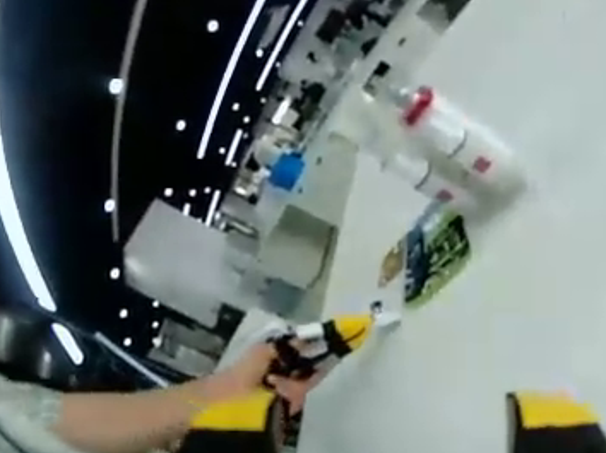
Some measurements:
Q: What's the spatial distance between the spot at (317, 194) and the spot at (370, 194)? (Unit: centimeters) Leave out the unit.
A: 229.8
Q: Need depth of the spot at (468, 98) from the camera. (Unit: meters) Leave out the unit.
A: 0.515
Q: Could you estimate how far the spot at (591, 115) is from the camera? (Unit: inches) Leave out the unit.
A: 9.1
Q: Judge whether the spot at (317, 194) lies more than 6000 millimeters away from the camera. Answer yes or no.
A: no
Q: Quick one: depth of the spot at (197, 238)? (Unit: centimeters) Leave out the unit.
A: 476.0
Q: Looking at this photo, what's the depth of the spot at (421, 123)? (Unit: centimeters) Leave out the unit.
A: 30.5
